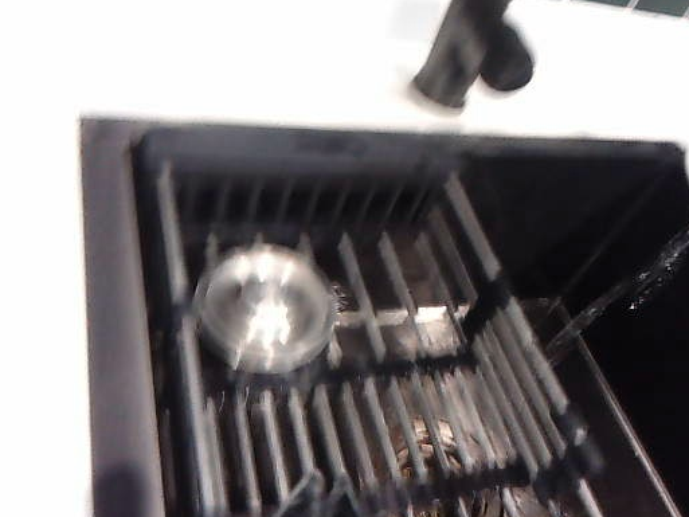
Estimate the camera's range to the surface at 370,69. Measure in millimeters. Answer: 484 millimeters
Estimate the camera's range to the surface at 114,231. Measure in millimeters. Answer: 314 millimeters
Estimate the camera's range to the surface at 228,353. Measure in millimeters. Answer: 354 millimeters
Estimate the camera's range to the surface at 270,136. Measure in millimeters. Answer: 389 millimeters
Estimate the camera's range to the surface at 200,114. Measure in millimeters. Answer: 394 millimeters
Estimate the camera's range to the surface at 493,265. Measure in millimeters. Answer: 380 millimeters
